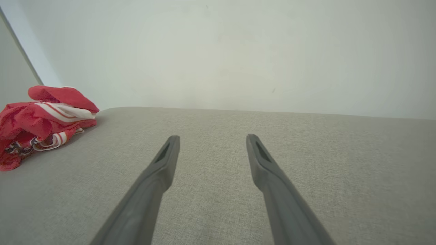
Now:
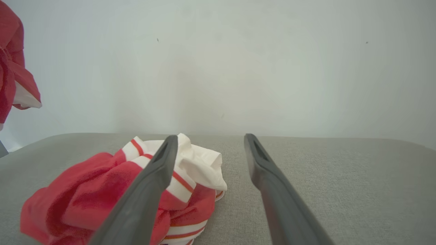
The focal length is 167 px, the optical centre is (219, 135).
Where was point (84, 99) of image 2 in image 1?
[134, 75]
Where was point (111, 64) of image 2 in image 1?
[159, 38]
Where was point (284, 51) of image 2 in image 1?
[360, 10]
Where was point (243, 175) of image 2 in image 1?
[317, 154]
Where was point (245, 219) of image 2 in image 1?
[331, 202]
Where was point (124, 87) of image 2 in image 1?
[171, 61]
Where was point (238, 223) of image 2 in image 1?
[323, 206]
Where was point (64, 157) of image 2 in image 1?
[124, 128]
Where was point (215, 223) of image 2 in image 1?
hidden
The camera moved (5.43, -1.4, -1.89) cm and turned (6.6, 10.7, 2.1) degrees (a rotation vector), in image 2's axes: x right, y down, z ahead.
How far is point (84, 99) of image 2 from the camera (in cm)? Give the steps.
Same point in image 1: (134, 75)
Lens distortion: small
Corrected for the turn = (134, 75) rotated by (-6.6, -10.7, -2.1) degrees = (92, 94)
Parallax in x = 92 - 84 = 8 px, too small to triangulate
Depth ≈ 65.1 cm
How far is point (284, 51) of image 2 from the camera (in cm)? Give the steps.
Same point in image 1: (360, 10)
Lens distortion: too large to triangulate
Depth ≈ 46.0 cm
